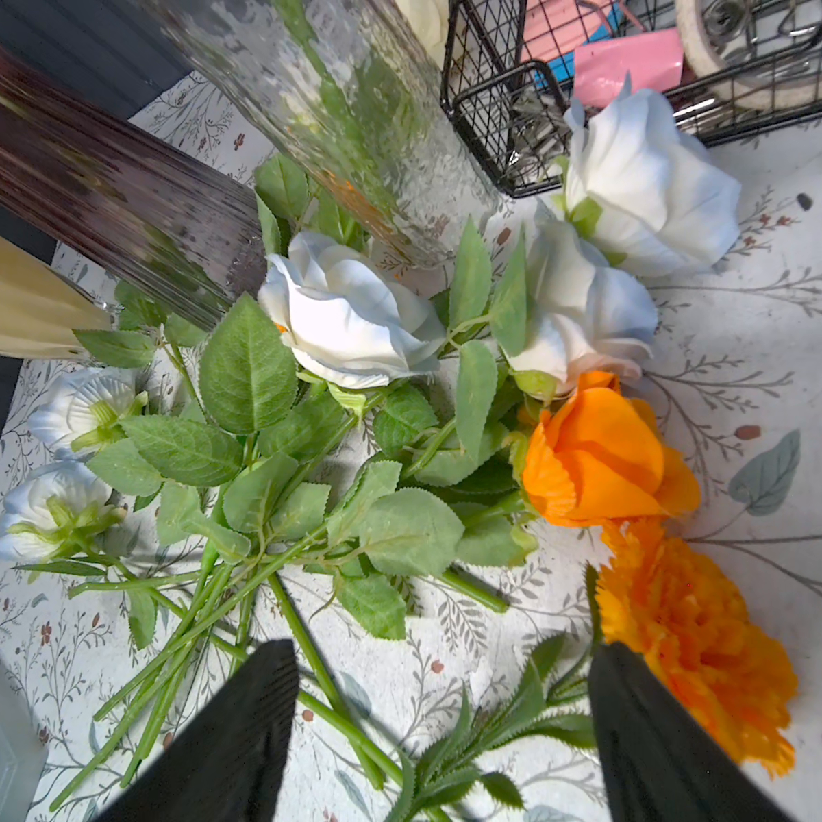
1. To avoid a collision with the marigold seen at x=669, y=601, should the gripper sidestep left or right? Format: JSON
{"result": "left"}
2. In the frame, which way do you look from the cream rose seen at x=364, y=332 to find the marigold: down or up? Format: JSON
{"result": "down"}
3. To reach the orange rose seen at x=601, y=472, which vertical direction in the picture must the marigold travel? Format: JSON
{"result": "up"}
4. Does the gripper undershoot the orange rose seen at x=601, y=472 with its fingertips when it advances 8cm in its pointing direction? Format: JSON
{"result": false}
